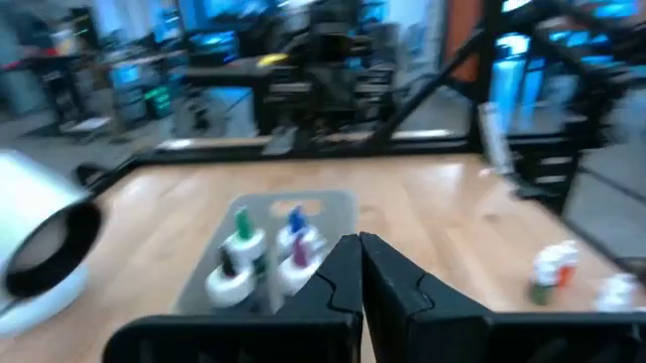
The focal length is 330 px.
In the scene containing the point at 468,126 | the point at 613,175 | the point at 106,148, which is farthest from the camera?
the point at 106,148

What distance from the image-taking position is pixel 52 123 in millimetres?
3756

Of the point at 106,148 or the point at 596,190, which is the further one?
the point at 106,148

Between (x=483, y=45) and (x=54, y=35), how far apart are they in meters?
4.352

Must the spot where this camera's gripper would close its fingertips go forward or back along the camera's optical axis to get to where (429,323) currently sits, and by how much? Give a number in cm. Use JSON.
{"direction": "back", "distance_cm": 5.6}

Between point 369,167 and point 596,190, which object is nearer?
point 369,167

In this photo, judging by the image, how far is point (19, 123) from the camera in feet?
12.444

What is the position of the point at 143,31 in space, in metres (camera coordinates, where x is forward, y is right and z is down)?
(3.571, -2.003, -1.695)

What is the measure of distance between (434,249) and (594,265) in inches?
6.75

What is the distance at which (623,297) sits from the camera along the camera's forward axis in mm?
260

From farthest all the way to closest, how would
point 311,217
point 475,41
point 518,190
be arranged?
1. point 475,41
2. point 518,190
3. point 311,217

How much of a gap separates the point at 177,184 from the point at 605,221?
2106 mm

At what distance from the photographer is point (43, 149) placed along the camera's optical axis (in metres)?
3.323

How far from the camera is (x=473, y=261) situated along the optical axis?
1.242 feet

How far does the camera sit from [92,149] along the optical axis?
10.651 ft

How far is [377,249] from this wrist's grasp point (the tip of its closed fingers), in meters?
0.019

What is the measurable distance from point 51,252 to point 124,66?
4.063 m

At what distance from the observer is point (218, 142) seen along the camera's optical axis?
2.602ft

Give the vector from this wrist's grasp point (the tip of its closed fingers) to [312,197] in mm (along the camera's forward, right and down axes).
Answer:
(276, -25, -5)

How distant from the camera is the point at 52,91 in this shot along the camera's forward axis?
3.525m

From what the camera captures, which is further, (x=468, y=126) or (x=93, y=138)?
(x=93, y=138)

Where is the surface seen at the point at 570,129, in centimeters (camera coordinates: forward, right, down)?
(70.9, 53.7, -12.2)

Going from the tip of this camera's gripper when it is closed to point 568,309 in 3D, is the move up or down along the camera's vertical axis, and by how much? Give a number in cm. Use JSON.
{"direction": "down", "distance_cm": 10.0}

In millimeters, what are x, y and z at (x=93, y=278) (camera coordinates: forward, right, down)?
(380, -273, 110)

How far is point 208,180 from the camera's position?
622mm

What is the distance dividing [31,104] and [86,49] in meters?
1.045

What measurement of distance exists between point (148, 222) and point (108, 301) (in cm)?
16.7
